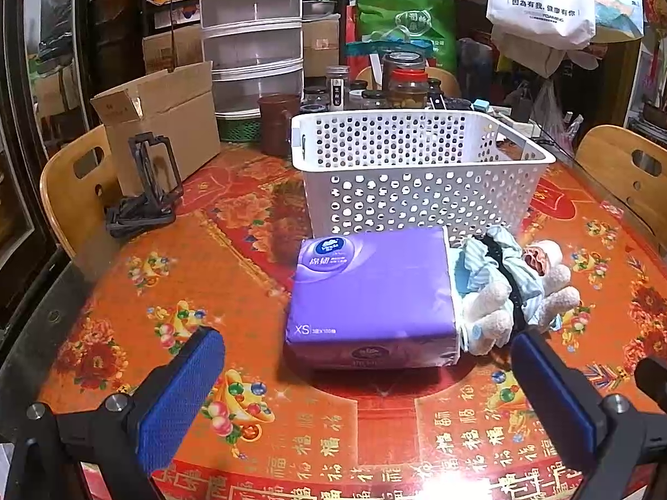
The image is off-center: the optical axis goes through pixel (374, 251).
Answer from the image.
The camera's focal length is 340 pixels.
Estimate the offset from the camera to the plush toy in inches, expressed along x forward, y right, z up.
11.1, 6.1, -1.3
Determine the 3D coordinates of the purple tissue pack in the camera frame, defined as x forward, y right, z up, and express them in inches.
9.1, 0.1, -1.8
